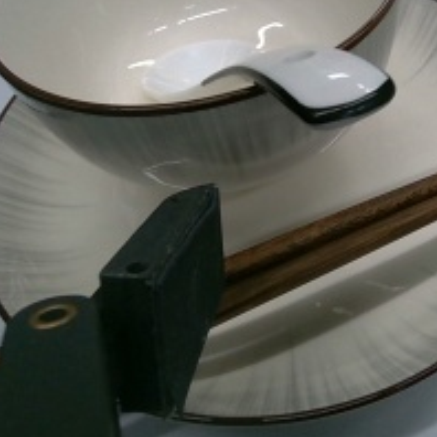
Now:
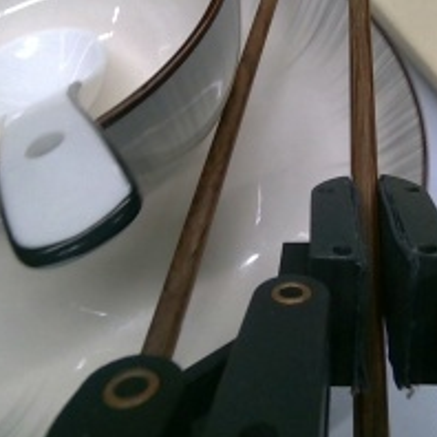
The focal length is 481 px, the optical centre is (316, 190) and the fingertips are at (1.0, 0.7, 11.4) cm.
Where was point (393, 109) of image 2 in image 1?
out of view
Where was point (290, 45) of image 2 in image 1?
[409, 63]
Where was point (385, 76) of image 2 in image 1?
out of view
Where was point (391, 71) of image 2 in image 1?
out of view
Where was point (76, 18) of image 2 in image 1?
[240, 34]
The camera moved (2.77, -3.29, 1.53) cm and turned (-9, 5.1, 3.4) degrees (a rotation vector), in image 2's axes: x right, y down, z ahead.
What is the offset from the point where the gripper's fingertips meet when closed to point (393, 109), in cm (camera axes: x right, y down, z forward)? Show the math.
In image 1: out of view, so can't triangulate
Estimated depth ≈ 14.8 cm
Right of the camera = (x − centre x) × depth / focal length = (393 − 316) × 14.8 / 481 = 2.4 cm
Down from the camera = (y − centre y) × depth / focal length = (109 − 190) × 14.8 / 481 = -2.5 cm
From the fingertips = (right, down, depth) − fingertips = (2.4, -2.5, 14.8) − (1.0, 0.7, 11.4) = (1.4, -3.2, 3.4) cm
Between the fingers? no
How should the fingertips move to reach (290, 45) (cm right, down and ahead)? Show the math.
In image 1: (409, 63)
Lens distortion: small
Corrected for the turn = (409, 63) rotated by (9, -5.1, -3.4) degrees = (359, -24)
Parallax in x = 359 − 290 = 69 px
Pixels from centre = 359 − 316 = 43 px
Depth = (focal length × move right − pixels from centre × move ahead) / parallax = (481 × 2.77 − 43 × 1.53) / 69 = (1332.37 − 65.79) / 69 = 1266.58 / 69 = 18.4 cm
Right of the camera = (x − centre x) × depth / focal length = (290 − 316) × 18.4 / 481 = -1.0 cm
Down from the camera = (y − centre y) × depth / focal length = (45 − 190) × 18.4 / 481 = -5.5 cm
From the fingertips = (right, down, depth) − fingertips = (-1.0, -5.5, 18.4) − (1.0, 0.7, 11.4) = (-2.0, -6.2, 7.0) cm
Between the fingers? no
